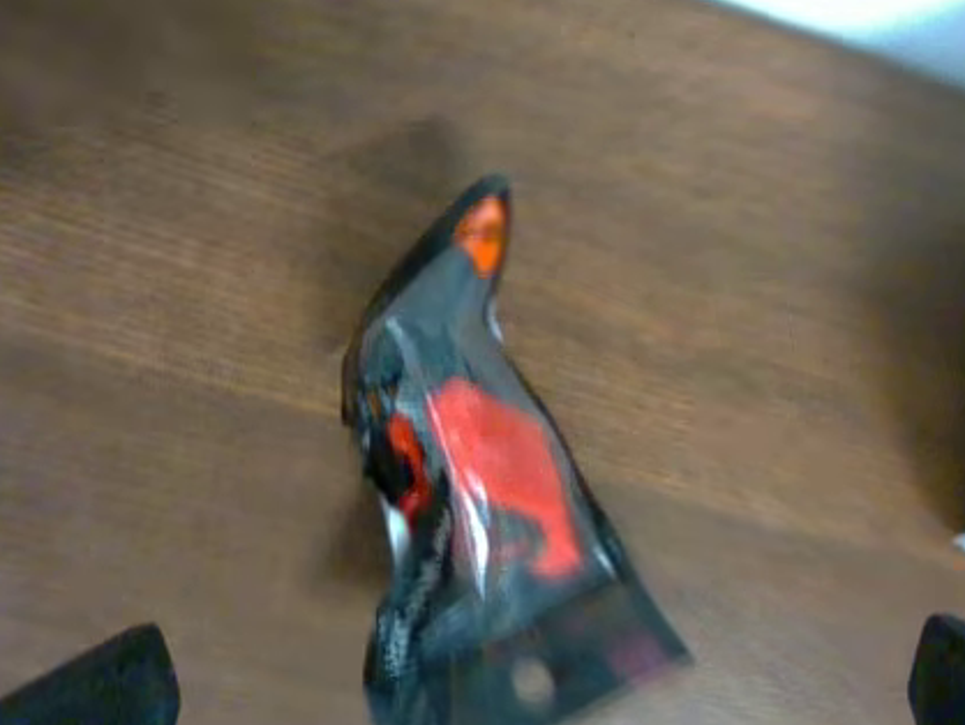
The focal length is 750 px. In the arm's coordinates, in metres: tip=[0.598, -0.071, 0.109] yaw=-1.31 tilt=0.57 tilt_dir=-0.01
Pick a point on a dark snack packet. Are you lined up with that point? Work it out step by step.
Dark snack packet: pixel (518, 629)
Where the gripper would land: (484, 570)
Error right in the picture ~ 0.009 m
Error up in the picture ~ -0.015 m
Picture right, in the arm's axes = (cos(yaw), sin(yaw)) = (cos(-1.31), sin(-1.31)) = (0.258, -0.966)
Picture up, in the arm's axes = (-sin(yaw), cos(yaw)) = (0.966, 0.258)
Move = error right * picture right + error up * picture up = 0.009 * (0.258, -0.966) + (-0.015) * (0.966, 0.258) = (-0.012, -0.013) m
New position = tip + move = (0.598, -0.071) + (-0.012, -0.013) = (0.586, -0.084) m
Length of the move = sqrt((-0.012)**2 + (-0.013)**2) = 0.018 m
Lined up (within 0.02 m)? 0.018 < 0.02, so yes
